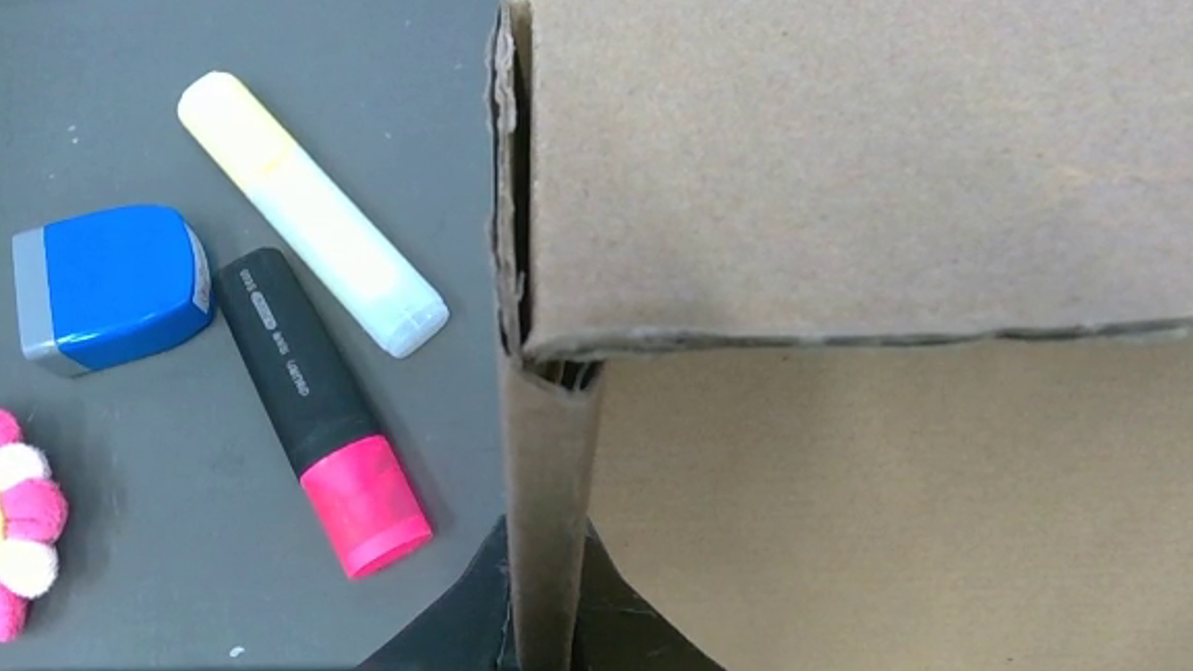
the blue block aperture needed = 2 in.
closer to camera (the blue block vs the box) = The box.
